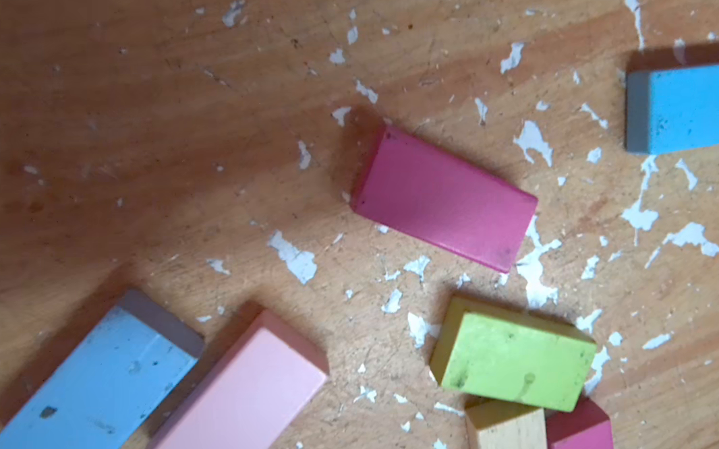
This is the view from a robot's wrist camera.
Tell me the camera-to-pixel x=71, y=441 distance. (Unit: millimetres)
148 mm
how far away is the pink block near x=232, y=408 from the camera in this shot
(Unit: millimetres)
153 mm
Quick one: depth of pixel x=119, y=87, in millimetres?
144 mm
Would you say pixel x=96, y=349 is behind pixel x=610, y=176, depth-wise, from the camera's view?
no
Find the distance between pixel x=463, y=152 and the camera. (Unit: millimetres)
161 mm
